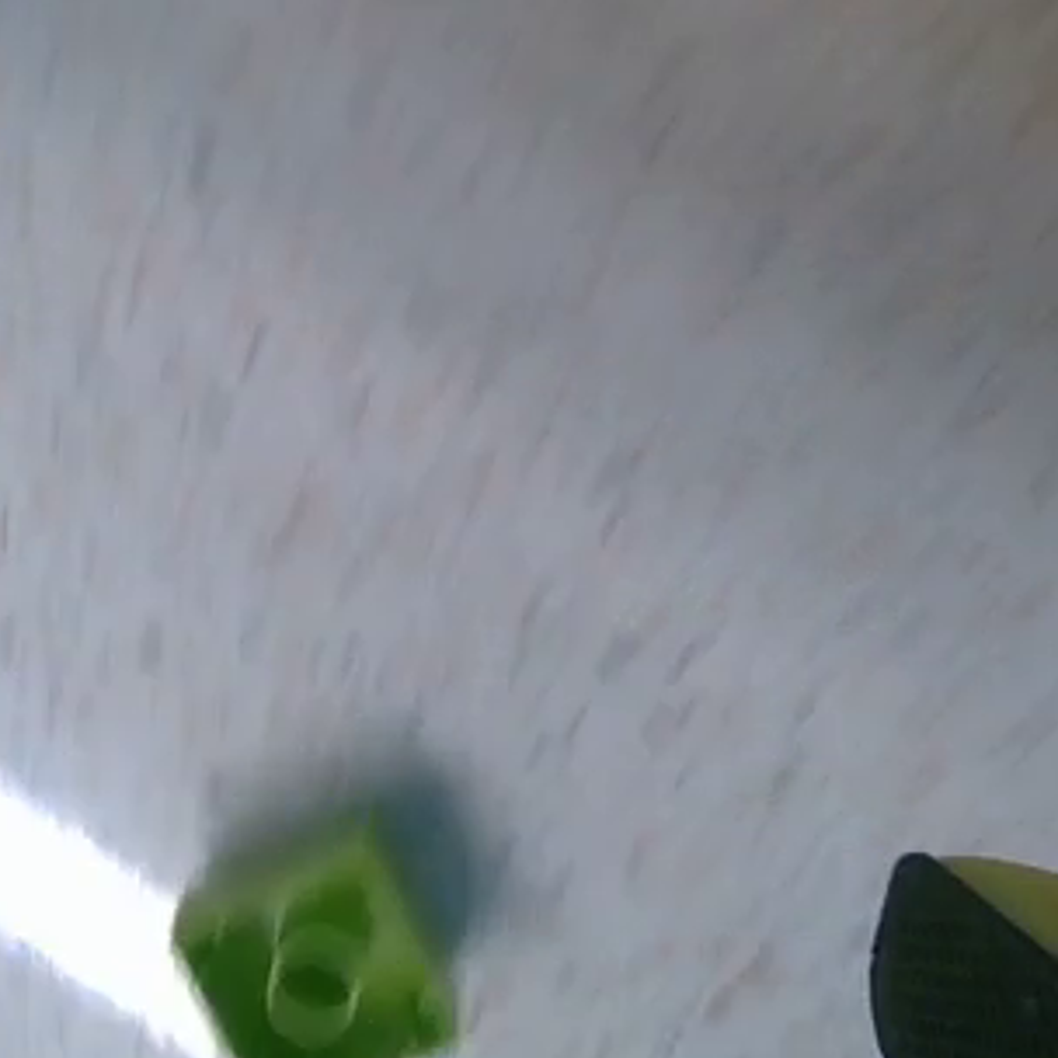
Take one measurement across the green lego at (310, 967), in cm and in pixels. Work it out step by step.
Physical size ~ 3.2 cm
Edges: (212, 1017), (411, 918)
Size in pixels = sqrt((411 - 212)**2 + (1017 - 918)**2) = 222 px
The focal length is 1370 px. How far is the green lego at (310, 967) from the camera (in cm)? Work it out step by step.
Depth = focal length * physical size / size in pixels = 1370 * 3.2 / 222 = 19.7 cm
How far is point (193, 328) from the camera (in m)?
0.207
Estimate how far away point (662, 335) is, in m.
0.202
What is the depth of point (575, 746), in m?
0.207
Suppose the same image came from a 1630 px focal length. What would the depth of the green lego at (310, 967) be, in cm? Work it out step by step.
Depth = focal length * physical size / size in pixels = 1630 * 3.2 / 222 = 23.5 cm
